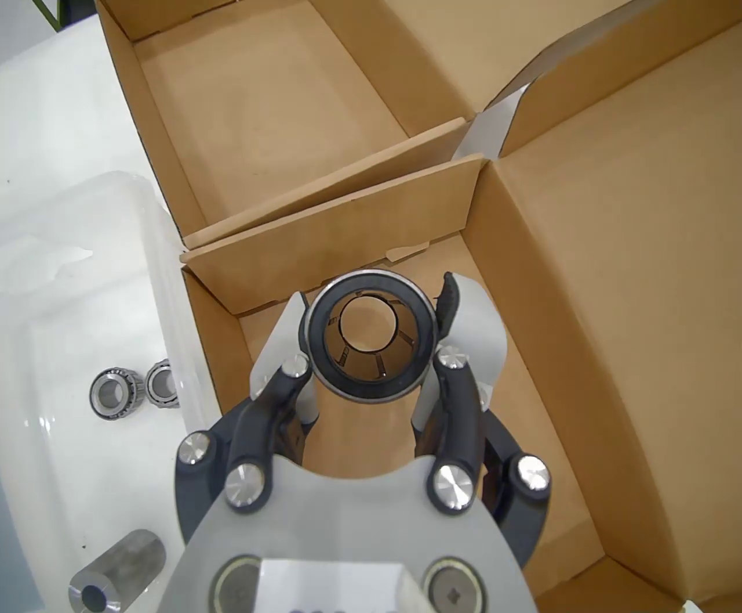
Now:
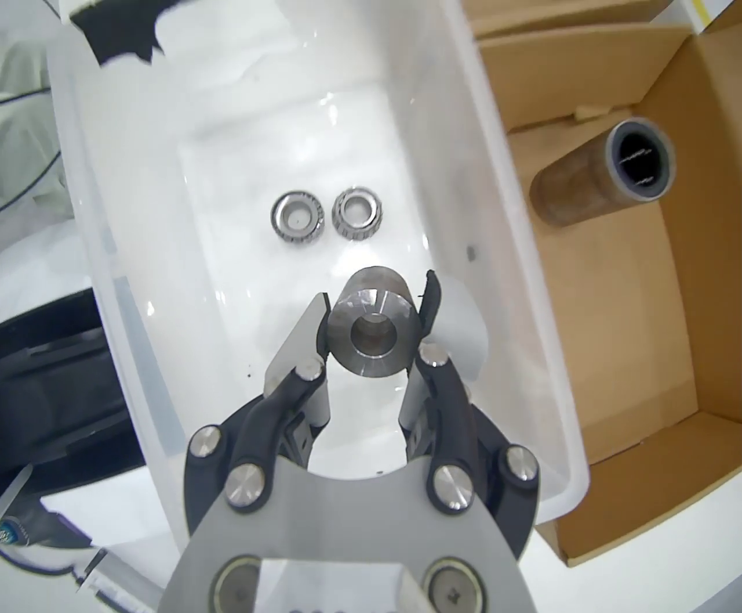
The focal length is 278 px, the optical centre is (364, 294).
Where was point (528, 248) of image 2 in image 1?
hidden
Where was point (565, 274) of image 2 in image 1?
[398, 424]
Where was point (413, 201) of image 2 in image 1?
hidden
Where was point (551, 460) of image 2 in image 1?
out of view
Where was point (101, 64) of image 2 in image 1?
out of view
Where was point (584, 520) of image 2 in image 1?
out of view
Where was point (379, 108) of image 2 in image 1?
hidden
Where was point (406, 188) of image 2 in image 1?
hidden
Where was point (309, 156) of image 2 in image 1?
[133, 328]
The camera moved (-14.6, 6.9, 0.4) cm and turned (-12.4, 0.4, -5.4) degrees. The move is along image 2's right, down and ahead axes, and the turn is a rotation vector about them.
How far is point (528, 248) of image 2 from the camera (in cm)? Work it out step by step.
Same point in image 1: hidden, so can't triangulate
Estimated depth ≈ 12.1 cm
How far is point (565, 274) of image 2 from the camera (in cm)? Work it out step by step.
Same point in image 1: (398, 424)
Lens distortion: too large to triangulate
Estimated depth ≈ 21.7 cm
